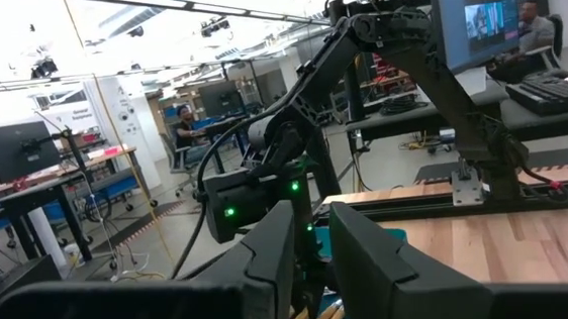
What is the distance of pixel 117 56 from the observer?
202.34 inches

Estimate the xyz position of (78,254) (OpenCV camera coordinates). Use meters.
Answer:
(-2.033, 0.944, 3.198)

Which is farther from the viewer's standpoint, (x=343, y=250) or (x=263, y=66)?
(x=263, y=66)

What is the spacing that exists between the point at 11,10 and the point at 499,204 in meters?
5.109

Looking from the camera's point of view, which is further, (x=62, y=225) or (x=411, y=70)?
(x=62, y=225)

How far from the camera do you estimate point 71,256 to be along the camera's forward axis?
10.495 feet

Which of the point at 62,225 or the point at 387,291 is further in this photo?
the point at 62,225

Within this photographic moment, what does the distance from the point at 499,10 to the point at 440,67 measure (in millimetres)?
814

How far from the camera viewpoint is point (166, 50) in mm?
5389

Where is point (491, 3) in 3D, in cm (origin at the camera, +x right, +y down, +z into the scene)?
(63.7, -47.9, 99.5)

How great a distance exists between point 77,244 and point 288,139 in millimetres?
3459

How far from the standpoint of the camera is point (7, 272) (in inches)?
81.98

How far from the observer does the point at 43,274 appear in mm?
2099

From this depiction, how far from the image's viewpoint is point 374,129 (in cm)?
105.1

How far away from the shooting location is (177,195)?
514.5cm

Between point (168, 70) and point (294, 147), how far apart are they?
5711 millimetres

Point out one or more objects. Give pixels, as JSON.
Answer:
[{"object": "seated person", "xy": [190, 129]}]

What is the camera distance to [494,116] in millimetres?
909
